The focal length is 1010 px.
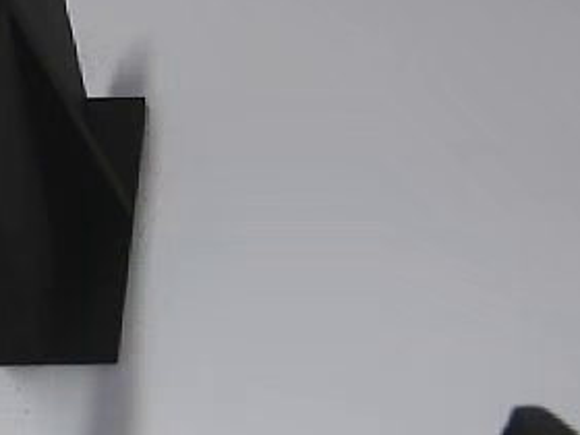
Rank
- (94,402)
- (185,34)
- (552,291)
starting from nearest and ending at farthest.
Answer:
(94,402), (552,291), (185,34)

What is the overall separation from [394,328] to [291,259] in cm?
5.6

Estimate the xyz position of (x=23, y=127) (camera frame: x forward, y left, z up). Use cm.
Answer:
(38.2, 10.0, 3.4)

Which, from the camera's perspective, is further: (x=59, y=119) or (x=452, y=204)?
(x=452, y=204)

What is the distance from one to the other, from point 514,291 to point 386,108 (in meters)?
0.121

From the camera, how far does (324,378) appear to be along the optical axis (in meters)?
0.401

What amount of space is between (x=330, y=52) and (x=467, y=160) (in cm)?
9.9

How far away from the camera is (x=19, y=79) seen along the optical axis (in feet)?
1.238

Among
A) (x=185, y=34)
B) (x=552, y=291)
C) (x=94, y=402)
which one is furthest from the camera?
(x=185, y=34)

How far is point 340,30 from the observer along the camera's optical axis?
540mm

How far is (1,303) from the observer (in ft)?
1.222

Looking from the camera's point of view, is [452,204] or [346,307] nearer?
[346,307]

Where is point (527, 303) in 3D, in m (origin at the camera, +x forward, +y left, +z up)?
(0.424, -0.098, -0.036)

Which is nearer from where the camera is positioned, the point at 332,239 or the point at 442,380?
the point at 442,380

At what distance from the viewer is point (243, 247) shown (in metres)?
0.445

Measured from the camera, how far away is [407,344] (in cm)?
41.1

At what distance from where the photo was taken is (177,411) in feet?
1.283

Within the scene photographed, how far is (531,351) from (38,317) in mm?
197

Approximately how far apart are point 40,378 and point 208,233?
0.324 feet

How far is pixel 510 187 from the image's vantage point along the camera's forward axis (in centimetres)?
46.6

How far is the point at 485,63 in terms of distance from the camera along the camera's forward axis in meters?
0.521

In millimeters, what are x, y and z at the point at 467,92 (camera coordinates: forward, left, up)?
(508, -87, 61)

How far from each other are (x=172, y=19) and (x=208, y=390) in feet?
0.760
